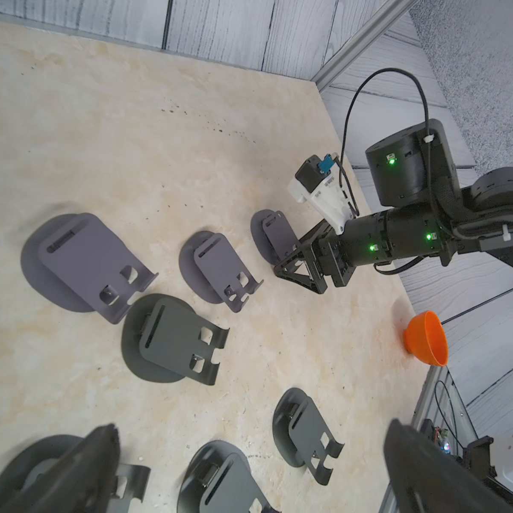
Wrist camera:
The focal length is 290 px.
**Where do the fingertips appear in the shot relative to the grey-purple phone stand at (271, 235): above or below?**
The fingertips appear below the grey-purple phone stand at (271, 235) in the shot.

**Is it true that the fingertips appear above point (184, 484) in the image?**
Yes.

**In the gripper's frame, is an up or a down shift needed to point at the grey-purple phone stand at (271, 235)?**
It's down.

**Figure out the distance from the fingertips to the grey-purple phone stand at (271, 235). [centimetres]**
33.1 cm in a straight line.

